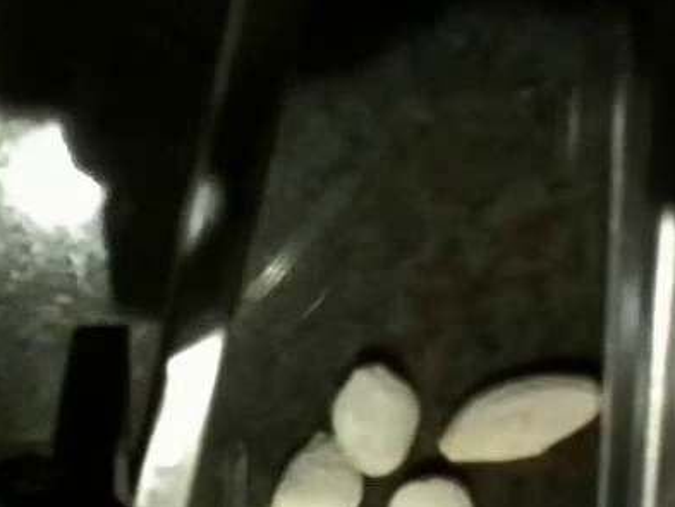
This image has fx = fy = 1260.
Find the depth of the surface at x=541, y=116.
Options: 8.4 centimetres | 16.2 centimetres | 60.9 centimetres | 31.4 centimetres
16.2 centimetres
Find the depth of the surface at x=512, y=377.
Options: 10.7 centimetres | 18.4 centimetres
18.4 centimetres
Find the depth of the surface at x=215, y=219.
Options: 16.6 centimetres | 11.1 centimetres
16.6 centimetres
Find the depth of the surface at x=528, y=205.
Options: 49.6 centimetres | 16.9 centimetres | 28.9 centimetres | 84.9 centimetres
16.9 centimetres
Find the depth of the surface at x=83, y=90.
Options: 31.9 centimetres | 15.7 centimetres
15.7 centimetres
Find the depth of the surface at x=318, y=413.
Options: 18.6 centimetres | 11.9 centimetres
18.6 centimetres
